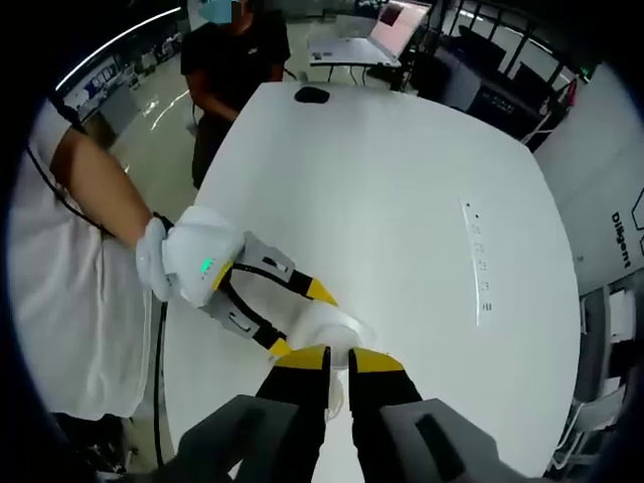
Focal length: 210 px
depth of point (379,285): 0.34 meters
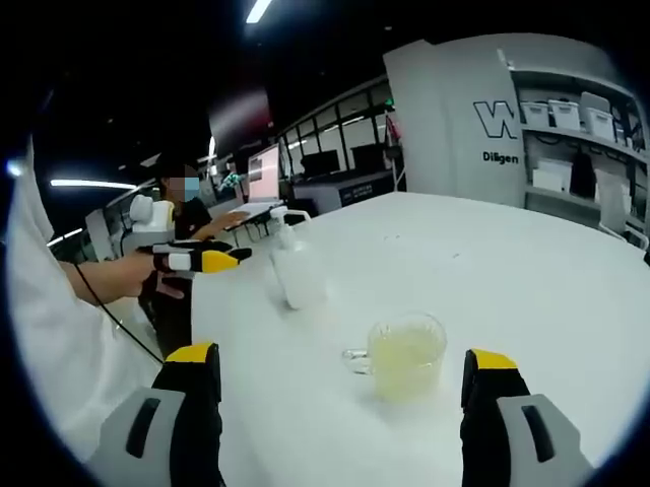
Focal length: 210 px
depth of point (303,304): 0.41 meters
